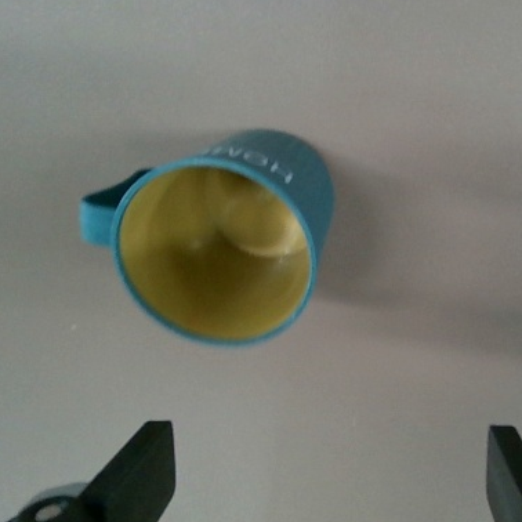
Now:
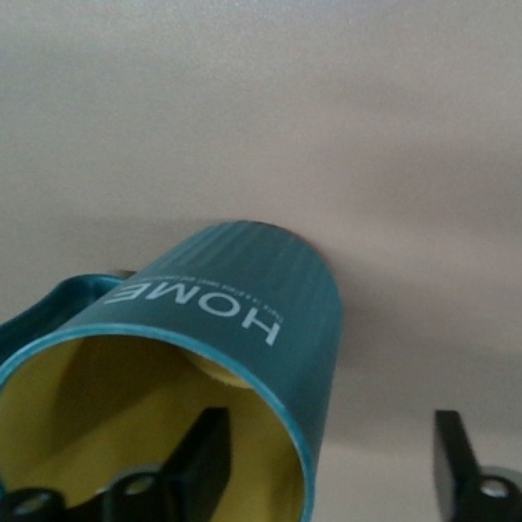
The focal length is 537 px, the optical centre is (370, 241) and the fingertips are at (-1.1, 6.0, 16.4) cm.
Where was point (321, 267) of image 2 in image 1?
[318, 158]
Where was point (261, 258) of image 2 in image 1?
[278, 145]
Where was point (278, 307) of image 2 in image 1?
[291, 168]
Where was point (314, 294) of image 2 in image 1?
[314, 170]
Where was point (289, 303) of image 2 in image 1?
[298, 168]
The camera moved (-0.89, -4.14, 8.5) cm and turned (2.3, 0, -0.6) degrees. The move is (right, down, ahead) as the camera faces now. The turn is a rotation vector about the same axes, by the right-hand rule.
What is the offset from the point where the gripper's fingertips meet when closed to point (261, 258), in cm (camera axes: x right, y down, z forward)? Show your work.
Same point in image 1: (278, 145)
Lens distortion: small
Without the rotation = (278, 145) rotated by (-2.3, 0, 0.6) degrees = (279, 166)
Parallax in y = 166 - 258 = -92 px
Pixels from centre = 166 - 241 = -75 px
Depth = (focal length × move down - pixels from centre × move ahead) / parallax = (537 × (-4.14) - (-75) × 8.5) / (-92) = (-2223.18 - (-637.5)) / (-92) = -1585.68 / (-92) = 17.2 cm
Right of the camera = (x - centre x) × depth / focal length = (261 - 370) × 17.2 / 537 = -3.5 cm
Down from the camera = (y - centre y) × depth / focal length = (258 - 241) × 17.2 / 537 = 0.5 cm
From the fingertips = (right, down, depth) - fingertips = (-3.5, 0.5, 17.2) - (-1.1, 6.0, 16.4) = (-2.4, -5.5, 0.8) cm
Between the fingers? no
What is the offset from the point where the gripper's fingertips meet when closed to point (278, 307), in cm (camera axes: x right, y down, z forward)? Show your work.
Same point in image 1: (291, 168)
Lens distortion: small
Without the rotation = (291, 168) rotated by (-2.3, 0, 0.6) degrees = (292, 189)
Parallax in y = 189 - 307 = -118 px
Pixels from centre = 189 - 241 = -52 px
Depth = (focal length × move down - pixels from centre × move ahead) / parallax = (537 × (-4.14) - (-52) × 8.5) / (-118) = (-2223.18 - (-442)) / (-118) = -1781.18 / (-118) = 15.1 cm
Right of the camera = (x - centre x) × depth / focal length = (278 - 370) × 15.1 / 537 = -2.6 cm
Down from the camera = (y - centre y) × depth / focal length = (307 - 241) × 15.1 / 537 = 1.9 cm
From the fingertips = (right, down, depth) - fingertips = (-2.6, 1.9, 15.1) - (-1.1, 6.0, 16.4) = (-1.5, -4.1, -1.3) cm
Between the fingers? no
